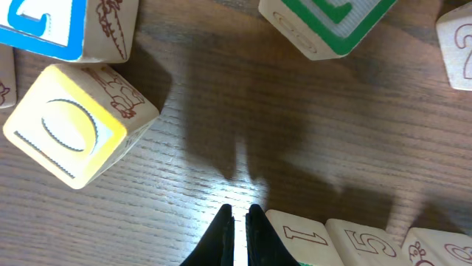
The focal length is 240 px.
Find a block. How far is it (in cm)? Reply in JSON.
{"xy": [82, 117], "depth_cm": 7.2}
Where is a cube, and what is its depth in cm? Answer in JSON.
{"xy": [325, 26], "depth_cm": 6.4}
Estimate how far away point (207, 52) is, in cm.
9.5
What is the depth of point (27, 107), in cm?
7.1
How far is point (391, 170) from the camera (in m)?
0.107
